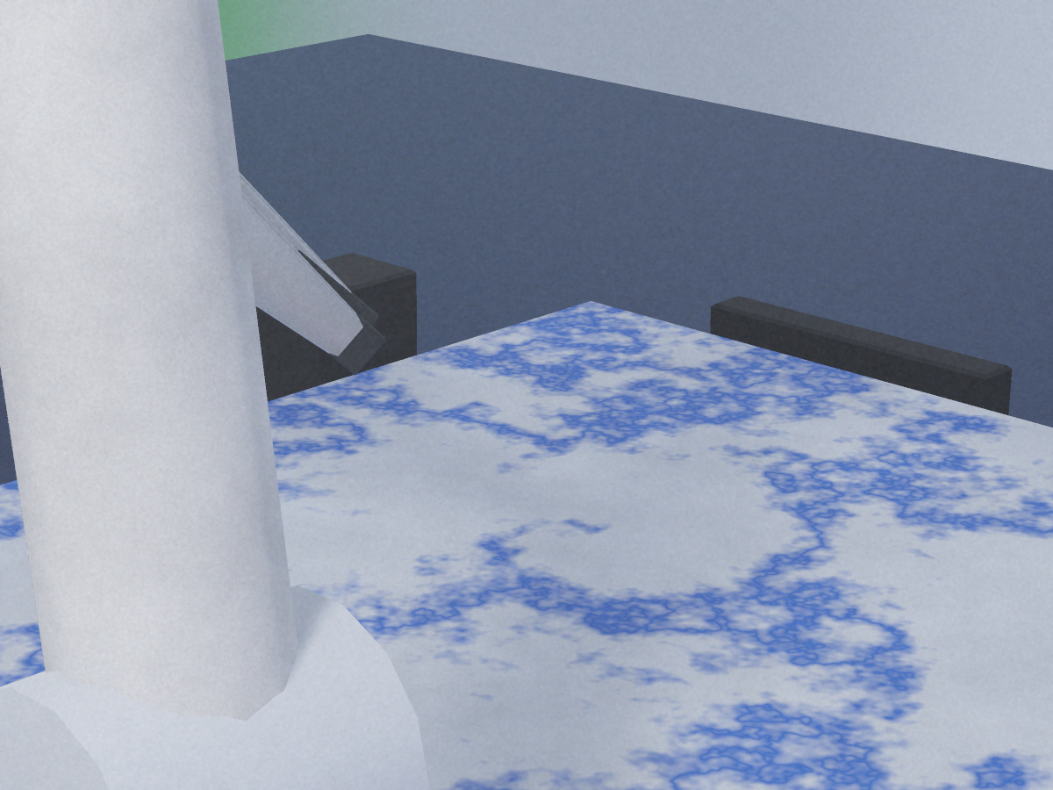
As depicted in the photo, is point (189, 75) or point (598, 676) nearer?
point (189, 75)

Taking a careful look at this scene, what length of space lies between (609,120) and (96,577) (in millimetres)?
5218

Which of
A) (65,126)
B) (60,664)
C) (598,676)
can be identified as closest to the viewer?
(65,126)

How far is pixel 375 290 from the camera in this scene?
2882 millimetres

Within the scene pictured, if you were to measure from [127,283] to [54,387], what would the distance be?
32 millimetres

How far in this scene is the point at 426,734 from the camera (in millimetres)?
996

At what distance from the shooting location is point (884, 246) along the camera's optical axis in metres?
4.80

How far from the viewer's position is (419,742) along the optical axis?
0.66 m

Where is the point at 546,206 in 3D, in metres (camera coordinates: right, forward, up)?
(0.039, 5.058, 0.375)

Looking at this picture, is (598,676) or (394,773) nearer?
(394,773)

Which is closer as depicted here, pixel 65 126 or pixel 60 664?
pixel 65 126

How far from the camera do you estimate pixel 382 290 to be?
2890mm

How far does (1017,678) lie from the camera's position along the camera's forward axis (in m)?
1.05

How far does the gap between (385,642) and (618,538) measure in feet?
0.51

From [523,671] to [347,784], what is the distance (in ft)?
1.33

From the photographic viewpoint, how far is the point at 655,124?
5.76m

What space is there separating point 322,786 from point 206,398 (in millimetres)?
105

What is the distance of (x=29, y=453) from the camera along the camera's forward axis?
622 mm

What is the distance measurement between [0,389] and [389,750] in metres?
3.41

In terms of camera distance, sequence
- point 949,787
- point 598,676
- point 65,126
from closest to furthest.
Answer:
1. point 65,126
2. point 949,787
3. point 598,676

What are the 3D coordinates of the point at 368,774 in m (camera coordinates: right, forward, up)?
(-0.041, 0.652, -0.097)

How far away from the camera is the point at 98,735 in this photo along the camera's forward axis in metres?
0.61

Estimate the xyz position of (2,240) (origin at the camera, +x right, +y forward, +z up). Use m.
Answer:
(-0.126, 0.609, 0.037)
